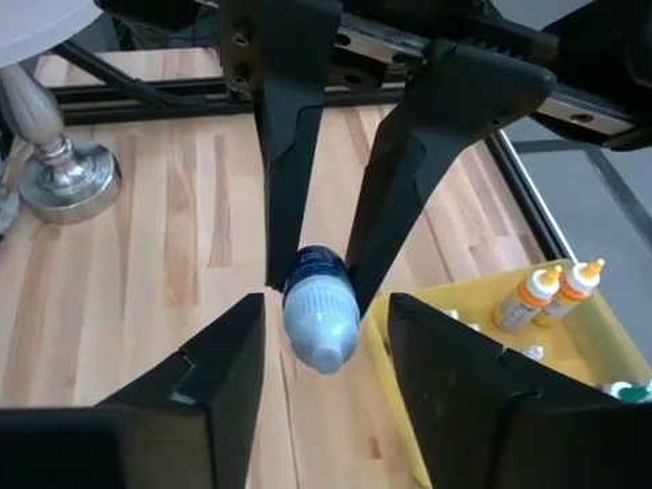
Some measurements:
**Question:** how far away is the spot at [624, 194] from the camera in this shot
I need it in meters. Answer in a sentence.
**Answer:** The spot at [624, 194] has a depth from the camera of 1.905 m.

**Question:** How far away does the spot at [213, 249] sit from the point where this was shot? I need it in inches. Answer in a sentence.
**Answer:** The z-distance from the camera to the spot at [213, 249] is 22.0 in.

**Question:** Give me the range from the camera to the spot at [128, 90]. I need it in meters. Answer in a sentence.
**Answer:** The distance from the camera to the spot at [128, 90] is 0.623 m.

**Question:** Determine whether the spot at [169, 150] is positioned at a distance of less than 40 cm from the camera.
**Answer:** no

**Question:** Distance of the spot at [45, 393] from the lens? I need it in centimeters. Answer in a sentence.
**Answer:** The estimated depth of the spot at [45, 393] from the camera is 44.2 cm.

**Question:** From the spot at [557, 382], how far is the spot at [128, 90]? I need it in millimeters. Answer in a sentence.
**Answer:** Measured in 3D, the distance from the spot at [557, 382] to the spot at [128, 90] is 688 mm.

